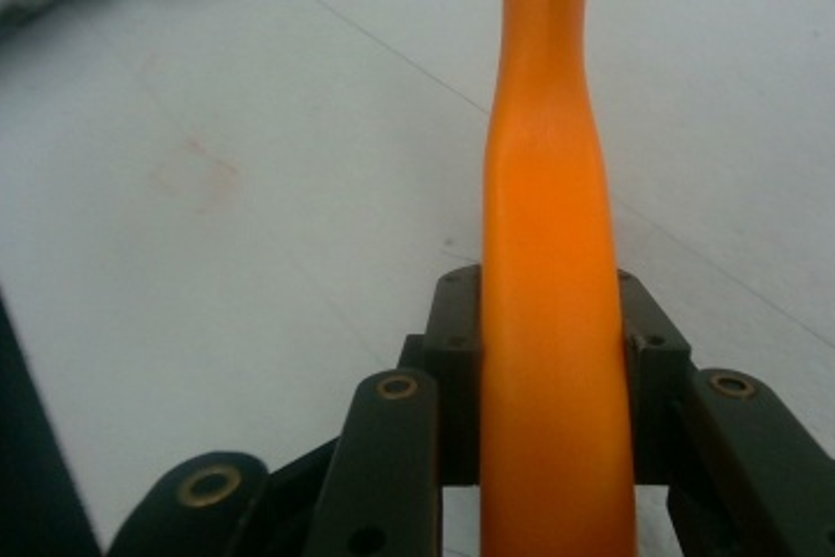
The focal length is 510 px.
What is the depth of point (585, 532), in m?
0.070
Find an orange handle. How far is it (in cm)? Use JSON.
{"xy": [555, 474], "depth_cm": 7.2}
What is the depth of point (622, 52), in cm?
18.9
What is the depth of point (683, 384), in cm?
7.7
